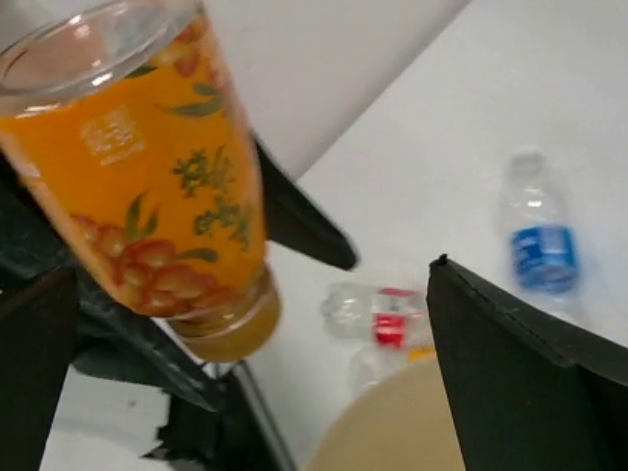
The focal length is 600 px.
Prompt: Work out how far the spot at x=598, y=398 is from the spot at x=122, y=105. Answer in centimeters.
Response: approx 10.2 centimeters

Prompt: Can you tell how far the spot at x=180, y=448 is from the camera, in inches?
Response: Depth: 23.4 inches.

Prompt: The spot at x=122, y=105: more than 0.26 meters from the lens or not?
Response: no

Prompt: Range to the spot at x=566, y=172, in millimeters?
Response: About 626 millimeters.

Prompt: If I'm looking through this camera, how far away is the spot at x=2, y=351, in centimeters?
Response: 10.6 centimeters, roughly.

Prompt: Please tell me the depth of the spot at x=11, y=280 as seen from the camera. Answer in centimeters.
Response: About 19.3 centimeters.

